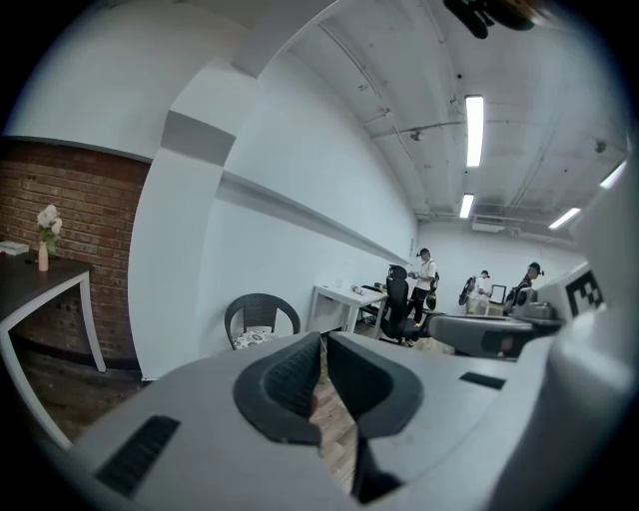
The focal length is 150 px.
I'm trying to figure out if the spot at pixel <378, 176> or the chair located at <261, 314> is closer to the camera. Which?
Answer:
The chair located at <261, 314> is closer.
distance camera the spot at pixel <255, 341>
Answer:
Depth: 0.93 metres.
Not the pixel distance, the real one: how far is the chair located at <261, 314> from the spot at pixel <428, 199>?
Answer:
Somewhere around 4.75 metres.
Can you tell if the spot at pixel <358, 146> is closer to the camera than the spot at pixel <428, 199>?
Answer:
Yes
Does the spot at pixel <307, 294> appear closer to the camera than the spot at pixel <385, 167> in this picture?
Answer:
Yes
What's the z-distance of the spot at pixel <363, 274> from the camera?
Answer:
Estimated at 2.49 metres.
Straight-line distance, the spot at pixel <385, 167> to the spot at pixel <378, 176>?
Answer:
Approximately 0.44 metres.
